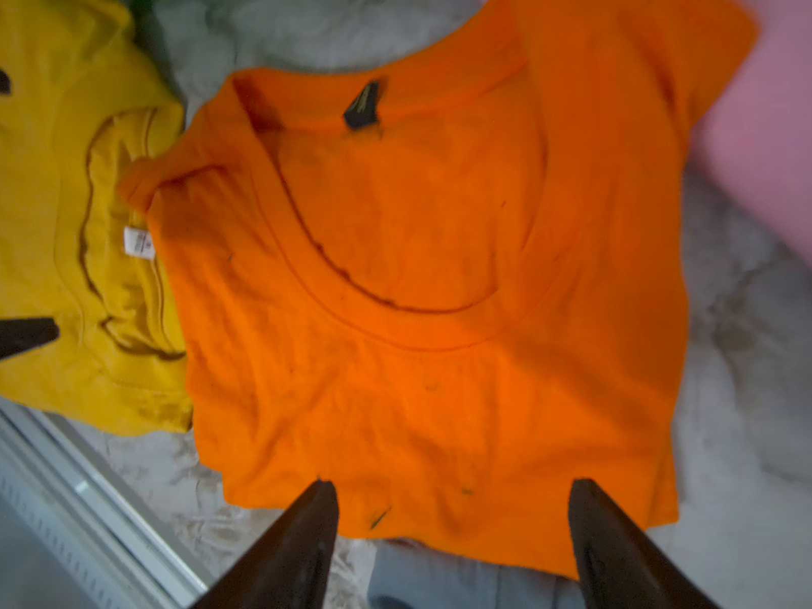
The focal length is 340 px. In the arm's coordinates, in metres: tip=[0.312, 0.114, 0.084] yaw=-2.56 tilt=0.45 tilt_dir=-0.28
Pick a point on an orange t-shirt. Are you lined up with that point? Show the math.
Orange t-shirt: pixel (426, 271)
Going straight down, the gripper lands at: (493, 416)
Gap right in the image ~ -0.032 m
Gap up in the image ~ 0.056 m
Image right, in the arm's axes = (cos(yaw), sin(yaw)) = (cos(-2.56), sin(-2.56)) = (-0.836, -0.549)
Image up, in the arm's axes = (-sin(yaw), cos(yaw)) = (0.549, -0.836)
Move = gap right * image right + gap up * image up = -0.032 * (-0.836, -0.549) + 0.056 * (0.549, -0.836) = (0.057, -0.029) m
New position = tip + move = (0.312, 0.114) + (0.057, -0.029) = (0.369, 0.085) m
Distance to move = sqrt(0.057**2 + (-0.029)**2) = 0.064 m
Lined up (within 0.02 m)? 0.064 >= 0.02, so no
